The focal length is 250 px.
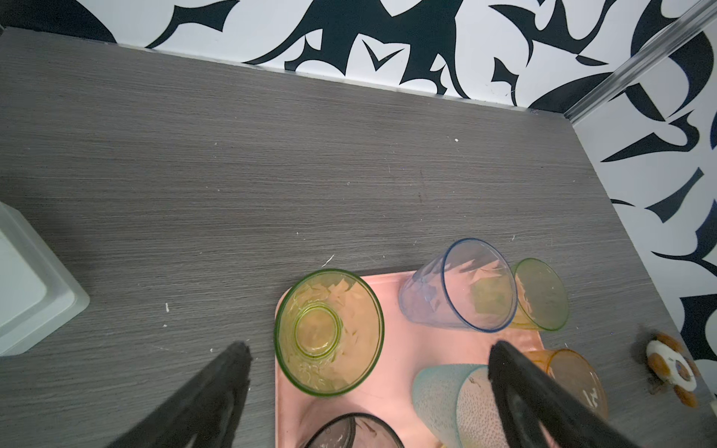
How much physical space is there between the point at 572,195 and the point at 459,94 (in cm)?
33.5

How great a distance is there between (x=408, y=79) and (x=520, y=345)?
516mm

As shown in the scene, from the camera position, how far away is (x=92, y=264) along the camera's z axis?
27.7cm

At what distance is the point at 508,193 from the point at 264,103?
483mm

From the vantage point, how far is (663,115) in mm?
555

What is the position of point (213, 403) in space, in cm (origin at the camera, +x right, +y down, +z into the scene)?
(-4.7, 5.3, 7.5)

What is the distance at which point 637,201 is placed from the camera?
0.598m

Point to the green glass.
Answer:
(329, 333)

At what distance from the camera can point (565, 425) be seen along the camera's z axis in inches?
2.38

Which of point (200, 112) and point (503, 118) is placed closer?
point (200, 112)

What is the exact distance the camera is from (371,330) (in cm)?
21.6

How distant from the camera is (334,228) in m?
0.373

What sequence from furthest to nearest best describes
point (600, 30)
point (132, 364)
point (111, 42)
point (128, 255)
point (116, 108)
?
point (600, 30)
point (111, 42)
point (116, 108)
point (128, 255)
point (132, 364)

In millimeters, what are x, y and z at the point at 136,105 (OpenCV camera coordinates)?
(-333, -145, 359)

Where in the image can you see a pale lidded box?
[31, 286]

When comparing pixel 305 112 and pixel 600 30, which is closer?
pixel 305 112

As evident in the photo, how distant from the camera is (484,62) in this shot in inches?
21.57

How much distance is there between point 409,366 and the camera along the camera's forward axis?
327 millimetres

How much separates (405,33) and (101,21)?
493 mm
